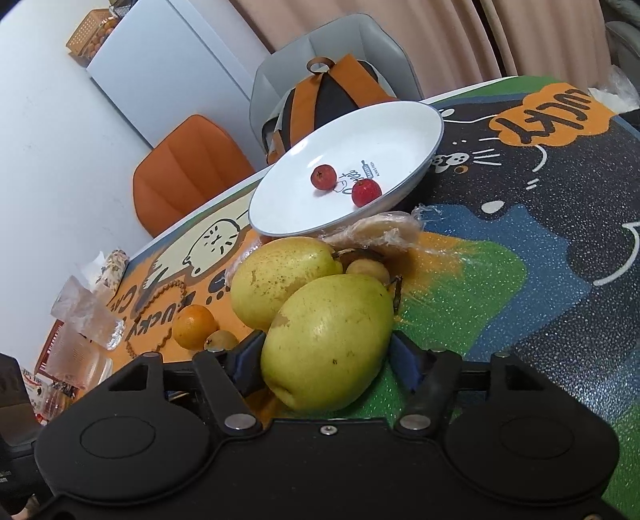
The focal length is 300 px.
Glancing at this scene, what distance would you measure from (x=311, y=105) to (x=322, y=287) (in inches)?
24.15

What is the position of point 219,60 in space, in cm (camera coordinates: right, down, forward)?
(-38.0, -70.1, 80.4)

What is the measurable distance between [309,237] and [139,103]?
3.882 feet

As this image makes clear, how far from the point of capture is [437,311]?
166 mm

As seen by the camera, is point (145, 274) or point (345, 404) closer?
point (345, 404)

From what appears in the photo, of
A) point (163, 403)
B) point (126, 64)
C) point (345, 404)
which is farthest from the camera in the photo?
point (126, 64)

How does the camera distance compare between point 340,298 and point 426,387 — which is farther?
point 340,298

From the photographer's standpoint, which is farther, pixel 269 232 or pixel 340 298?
pixel 269 232

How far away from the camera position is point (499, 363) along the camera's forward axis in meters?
0.078

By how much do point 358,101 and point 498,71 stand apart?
106.1cm

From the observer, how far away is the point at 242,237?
1.170ft

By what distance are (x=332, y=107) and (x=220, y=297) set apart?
0.503 meters

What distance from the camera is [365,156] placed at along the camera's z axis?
0.310 meters

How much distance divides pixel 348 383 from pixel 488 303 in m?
0.094

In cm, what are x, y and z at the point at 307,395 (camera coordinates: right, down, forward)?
(-0.8, 5.3, 11.1)

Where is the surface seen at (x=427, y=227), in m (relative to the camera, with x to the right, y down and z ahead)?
(0.072, -0.027, 0.211)

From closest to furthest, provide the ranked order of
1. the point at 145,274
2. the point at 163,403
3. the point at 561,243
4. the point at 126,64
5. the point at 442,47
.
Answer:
the point at 163,403
the point at 561,243
the point at 145,274
the point at 126,64
the point at 442,47

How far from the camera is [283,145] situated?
2.166 ft

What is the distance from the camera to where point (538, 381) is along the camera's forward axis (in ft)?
0.211

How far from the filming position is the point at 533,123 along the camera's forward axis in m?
0.217

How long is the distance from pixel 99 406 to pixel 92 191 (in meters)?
1.126

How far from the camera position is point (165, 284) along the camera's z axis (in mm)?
407

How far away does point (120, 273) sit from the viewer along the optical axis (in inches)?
23.19
